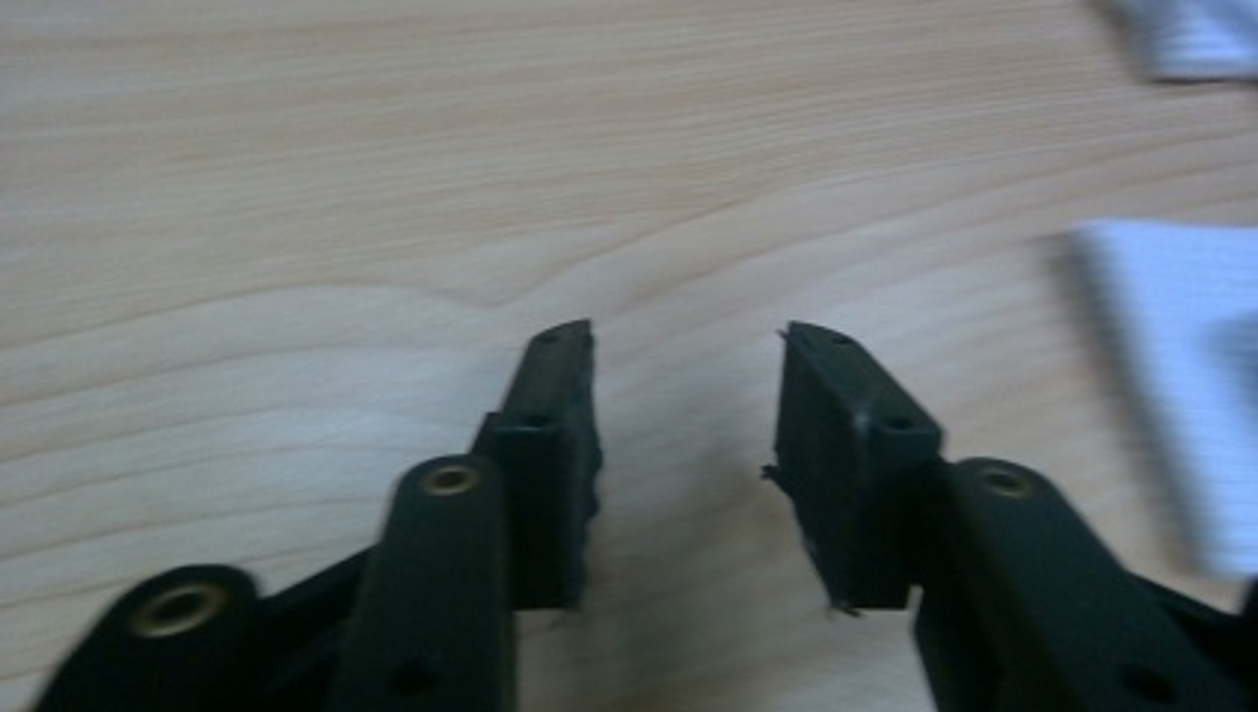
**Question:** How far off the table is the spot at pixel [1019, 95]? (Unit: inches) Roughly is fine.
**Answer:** 0

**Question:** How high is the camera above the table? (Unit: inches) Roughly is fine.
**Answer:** 4

